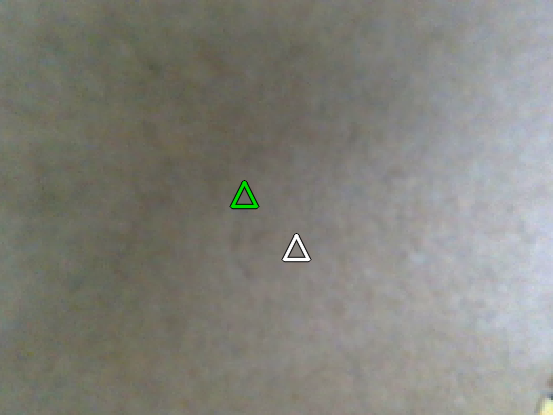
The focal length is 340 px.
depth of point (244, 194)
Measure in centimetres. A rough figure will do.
3 cm
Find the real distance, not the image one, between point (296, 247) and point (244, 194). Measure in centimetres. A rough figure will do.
1 cm
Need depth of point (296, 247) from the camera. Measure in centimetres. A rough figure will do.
4 cm
